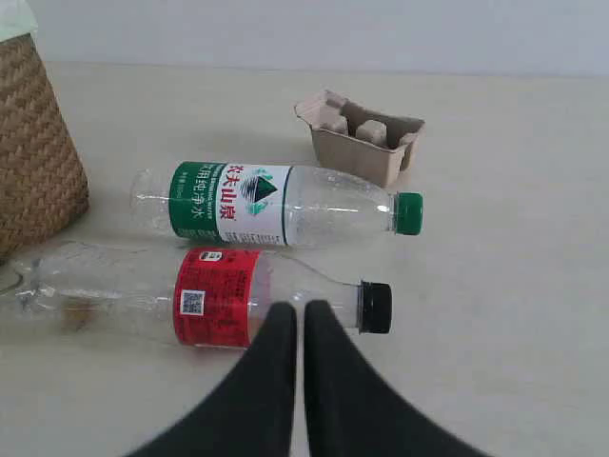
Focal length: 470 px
the QR code seen at column 192, row 303 depth from viewpoint (cm): 28.0
the QR code seen at column 192, row 303 ↔ the spot at column 430, row 102 distance (cm): 41.2
farther of the spot at column 149, row 204 and the spot at column 132, row 431: spot at column 149, row 204
measured depth of the spot at column 430, row 102 (cm): 57.4
nearer item, the spot at column 269, row 408 vs the spot at column 483, row 397: spot at column 269, row 408
the spot at column 481, row 18 depth value (cm): 58.3
viewer distance to the spot at column 316, row 144 (cm): 45.8
